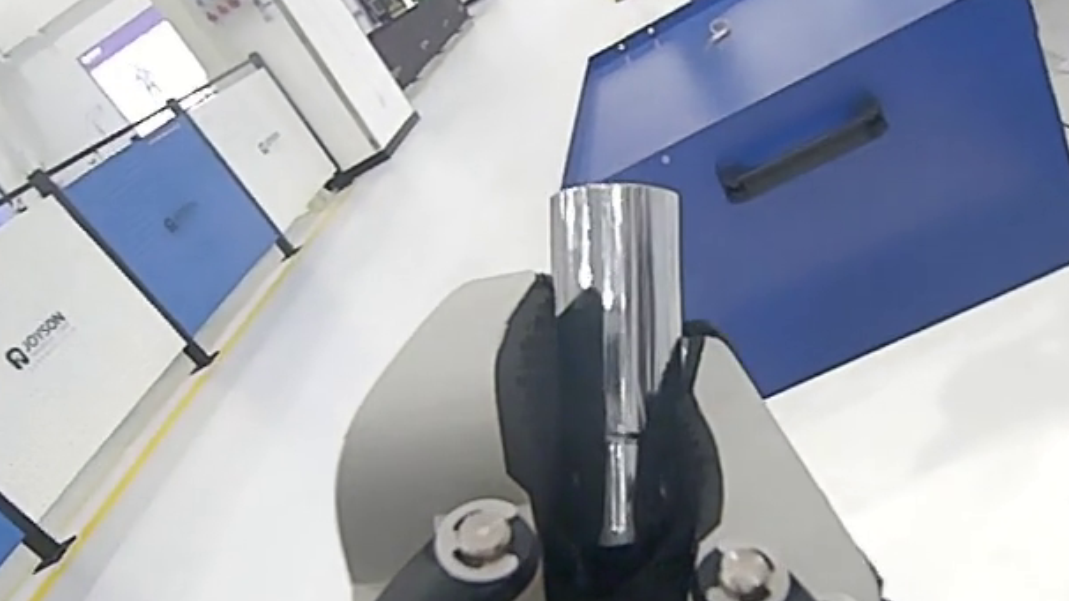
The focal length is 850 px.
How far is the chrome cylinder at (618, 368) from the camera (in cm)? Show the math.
Actual size ~ 5.2 cm
Edges: (612, 183), (624, 546)
Apparent size = sqrt((624 - 612)**2 + (546 - 183)**2) = 363 px
Distance from the camera = focal length * actual size / apparent size = 850 * 5.2 / 363 = 12.2 cm
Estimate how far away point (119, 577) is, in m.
2.682
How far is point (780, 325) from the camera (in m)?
0.760
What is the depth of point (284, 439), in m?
2.913
